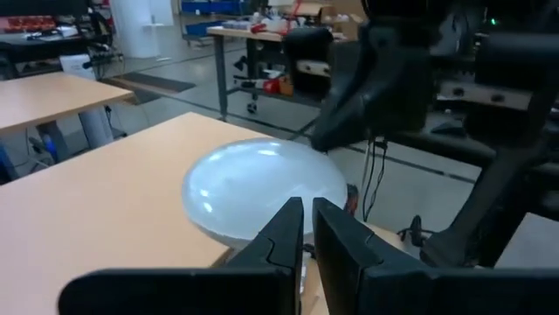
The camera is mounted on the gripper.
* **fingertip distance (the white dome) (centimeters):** 6
